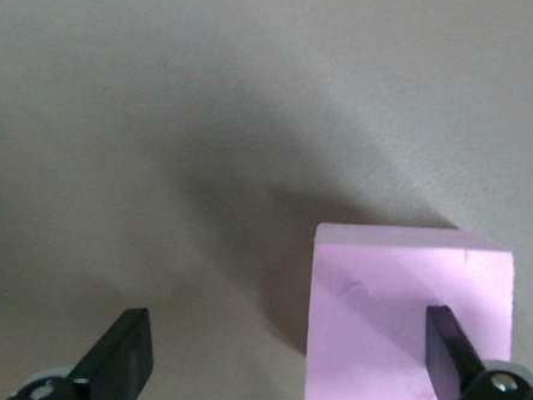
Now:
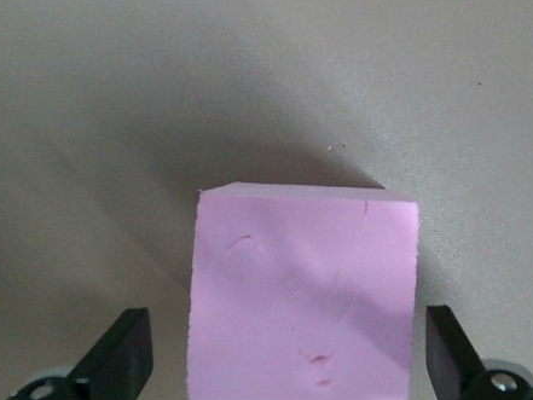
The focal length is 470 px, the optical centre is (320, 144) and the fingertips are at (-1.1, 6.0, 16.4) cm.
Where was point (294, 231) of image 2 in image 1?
[400, 278]
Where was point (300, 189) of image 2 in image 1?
[389, 231]
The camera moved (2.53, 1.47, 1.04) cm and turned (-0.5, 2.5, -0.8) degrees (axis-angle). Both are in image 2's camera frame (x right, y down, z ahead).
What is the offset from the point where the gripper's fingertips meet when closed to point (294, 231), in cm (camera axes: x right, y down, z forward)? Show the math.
Same point in image 1: (400, 278)
Lens distortion: small
Corrected for the turn = (400, 278) rotated by (0.5, -2.5, 0.8) degrees = (377, 274)
Disparity in x = 377 − 294 = 83 px
Pixels from centre = 377 − 320 = 57 px
Depth = (focal length × move right − pixels from centre × move ahead) / disparity = (470 × 2.53 − 57 × 1.04) / 83 = (1189.1 − 59.28) / 83 = 1129.82 / 83 = 13.6 cm
Right of the camera = (x − centre x) × depth / focal length = (294 − 320) × 13.6 / 470 = -0.8 cm
Down from the camera = (y − centre y) × depth / focal length = (231 − 144) × 13.6 / 470 = 2.5 cm
Offset = (right, down, depth) − fingertips = (-0.8, 2.5, 13.6) − (-1.1, 6.0, 16.4) = (0.3, -3.5, -2.8) cm
Would the fingertips close on that exact spot? no
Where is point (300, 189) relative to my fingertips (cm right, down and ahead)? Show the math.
Same point in image 1: (389, 231)
Lens distortion: small
Corrected for the turn = (389, 231) rotated by (0.5, -2.5, 0.8) degrees = (367, 227)
Disparity in x = 367 − 300 = 67 px
Pixels from centre = 367 − 320 = 47 px
Depth = (focal length × move right − pixels from centre × move ahead) / disparity = (470 × 2.53 − 47 × 1.04) / 67 = (1189.1 − 48.88) / 67 = 1140.22 / 67 = 17.0 cm
Right of the camera = (x − centre x) × depth / focal length = (300 − 320) × 17.0 / 470 = -0.7 cm
Down from the camera = (y − centre y) × depth / focal length = (189 − 144) × 17.0 / 470 = 1.6 cm
Offset = (right, down, depth) − fingertips = (-0.7, 1.6, 17.0) − (-1.1, 6.0, 16.4) = (0.4, -4.4, 0.6) cm
Would the fingertips close on that exact spot? no
